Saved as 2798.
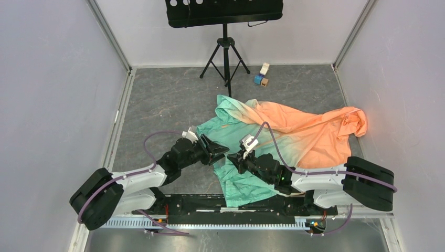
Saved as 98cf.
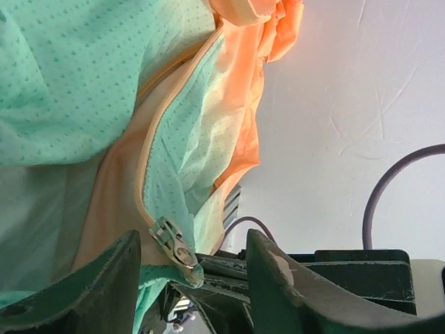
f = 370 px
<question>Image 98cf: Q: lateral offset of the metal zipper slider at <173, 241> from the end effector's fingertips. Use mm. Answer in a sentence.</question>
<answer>Measured sideways from the fingers, the position of the metal zipper slider at <173, 241> is 7 mm left.</answer>
